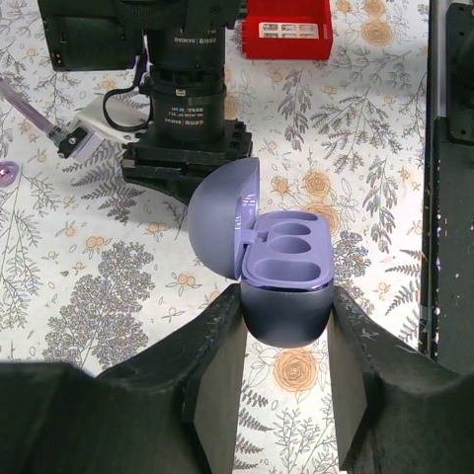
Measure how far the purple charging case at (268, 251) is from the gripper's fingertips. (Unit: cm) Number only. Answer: 2.8
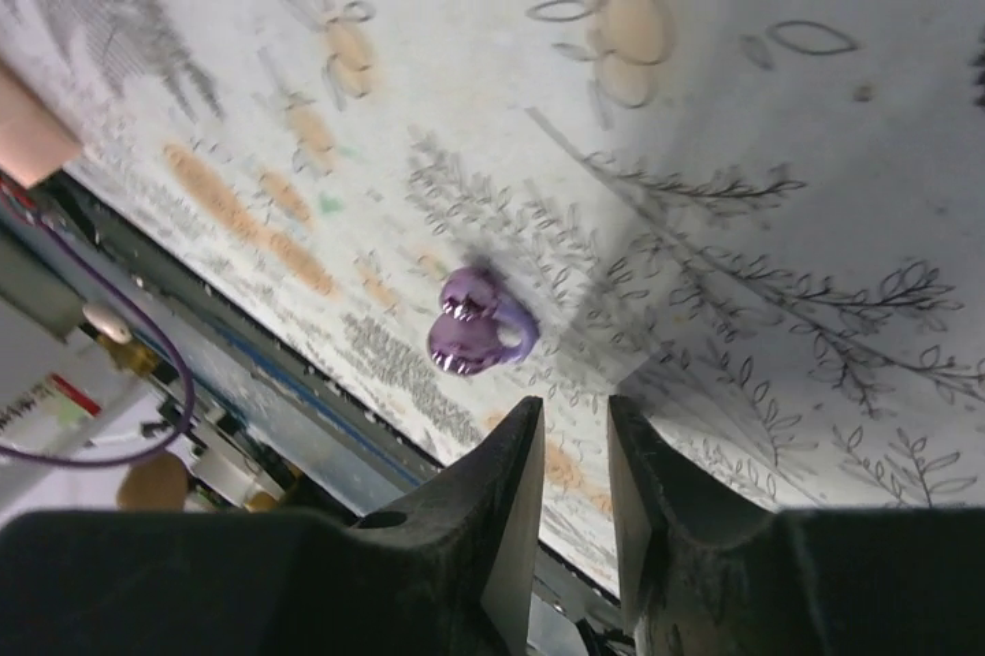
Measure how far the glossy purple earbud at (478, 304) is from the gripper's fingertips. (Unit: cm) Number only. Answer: 3.6
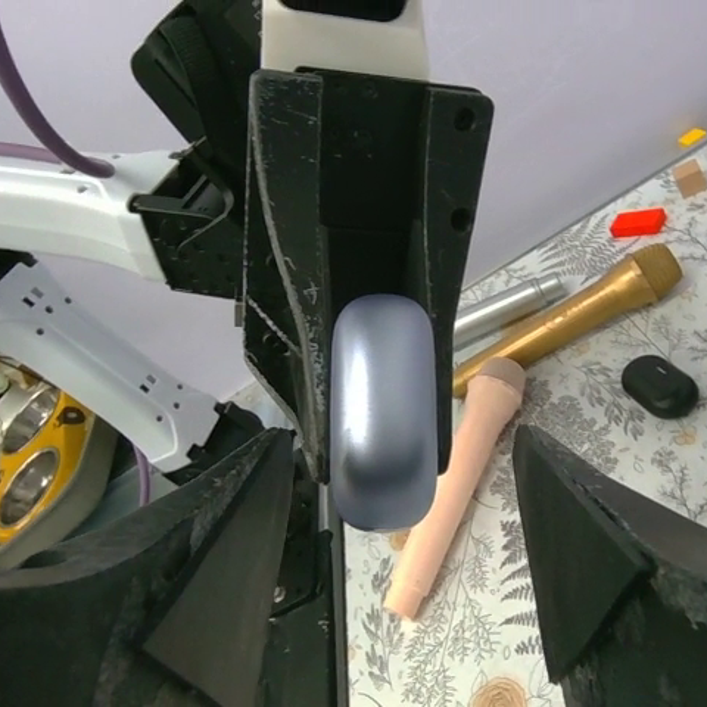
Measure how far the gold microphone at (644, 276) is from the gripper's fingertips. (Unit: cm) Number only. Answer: 44.5
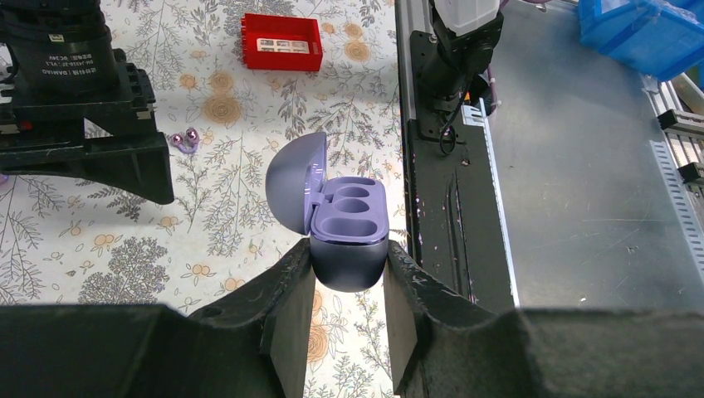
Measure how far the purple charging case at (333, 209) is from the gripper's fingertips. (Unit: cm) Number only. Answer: 2.8
